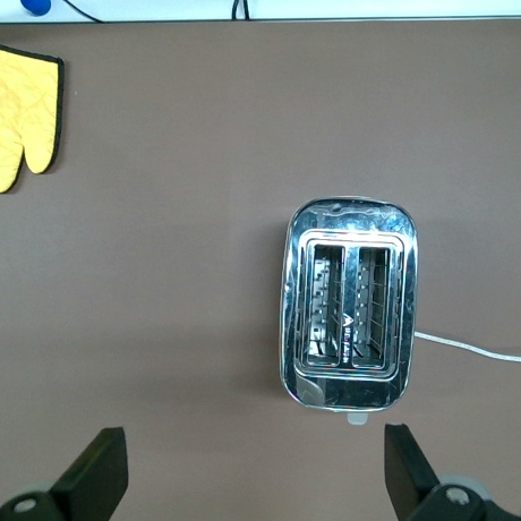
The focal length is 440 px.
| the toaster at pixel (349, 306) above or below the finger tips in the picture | Above. |
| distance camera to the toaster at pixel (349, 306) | 50.0 cm. |
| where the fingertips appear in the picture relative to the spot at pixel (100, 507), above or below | Above. |
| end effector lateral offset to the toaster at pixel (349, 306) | 8.8 cm to the right. |
